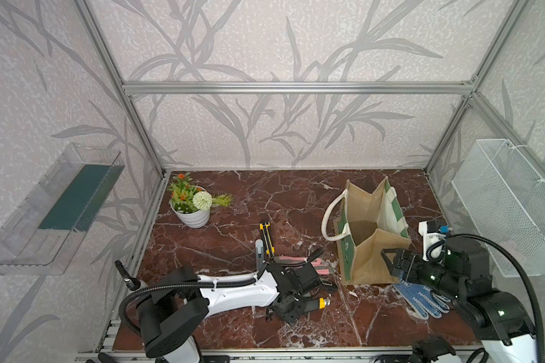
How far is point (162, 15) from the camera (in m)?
0.81
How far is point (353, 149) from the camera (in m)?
1.20
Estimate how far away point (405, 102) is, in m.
1.04
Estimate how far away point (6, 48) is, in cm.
58.2
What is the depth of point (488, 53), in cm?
87.7
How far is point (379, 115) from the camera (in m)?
1.07
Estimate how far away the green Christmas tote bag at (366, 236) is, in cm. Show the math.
Edge pixels: (363, 188), (370, 283)
Physical size ≈ 30.1 cm
Apparent size = √((370 - 363)² + (283 - 188)²) = 95 px
Focal length ≈ 280 px
Distance = focal length × physical size / apparent size = 280 × 30.1 / 95 = 88.7 cm
